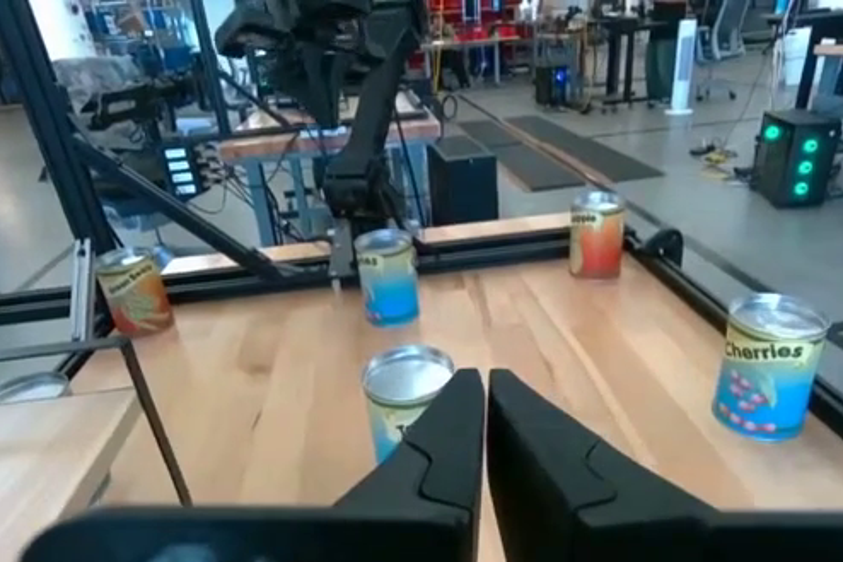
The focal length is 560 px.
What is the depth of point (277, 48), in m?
0.541
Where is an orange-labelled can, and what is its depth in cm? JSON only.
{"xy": [128, 274], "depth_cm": 65.6}
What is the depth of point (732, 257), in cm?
268.9
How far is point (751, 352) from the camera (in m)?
0.423
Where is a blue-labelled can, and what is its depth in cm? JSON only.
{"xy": [777, 327], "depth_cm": 41.2}
